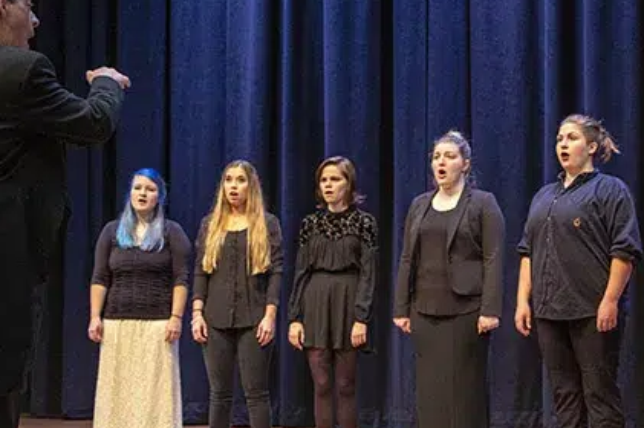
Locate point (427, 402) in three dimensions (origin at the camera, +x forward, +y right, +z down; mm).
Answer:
(4724, 406, 727)

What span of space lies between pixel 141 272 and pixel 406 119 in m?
2.10

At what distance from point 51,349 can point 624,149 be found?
158 inches

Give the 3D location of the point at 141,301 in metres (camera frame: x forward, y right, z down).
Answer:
(5.50, -0.79, 0.39)

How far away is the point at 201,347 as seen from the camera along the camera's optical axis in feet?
24.4

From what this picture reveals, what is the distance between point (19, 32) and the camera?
3.05 metres

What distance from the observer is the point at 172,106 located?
7.90 m

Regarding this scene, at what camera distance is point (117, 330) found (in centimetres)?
553

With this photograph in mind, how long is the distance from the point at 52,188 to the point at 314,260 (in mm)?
2229

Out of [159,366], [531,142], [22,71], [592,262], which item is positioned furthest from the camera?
[531,142]

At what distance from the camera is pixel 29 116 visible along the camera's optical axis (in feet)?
9.35

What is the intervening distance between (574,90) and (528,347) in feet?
4.57

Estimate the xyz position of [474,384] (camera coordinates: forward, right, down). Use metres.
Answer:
(4.65, 0.58, 0.65)

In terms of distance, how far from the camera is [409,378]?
6.75 metres

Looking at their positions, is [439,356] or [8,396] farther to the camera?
[439,356]

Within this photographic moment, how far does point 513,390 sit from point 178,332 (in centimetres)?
197

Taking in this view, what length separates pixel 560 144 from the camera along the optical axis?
4529mm

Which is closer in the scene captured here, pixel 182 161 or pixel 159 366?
pixel 159 366

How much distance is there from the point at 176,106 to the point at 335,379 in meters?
3.21

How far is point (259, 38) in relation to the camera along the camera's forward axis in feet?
24.5

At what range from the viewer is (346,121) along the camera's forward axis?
23.6 ft

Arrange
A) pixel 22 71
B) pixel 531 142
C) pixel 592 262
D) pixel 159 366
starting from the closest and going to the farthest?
pixel 22 71 < pixel 592 262 < pixel 159 366 < pixel 531 142

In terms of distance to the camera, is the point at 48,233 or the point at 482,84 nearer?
the point at 48,233
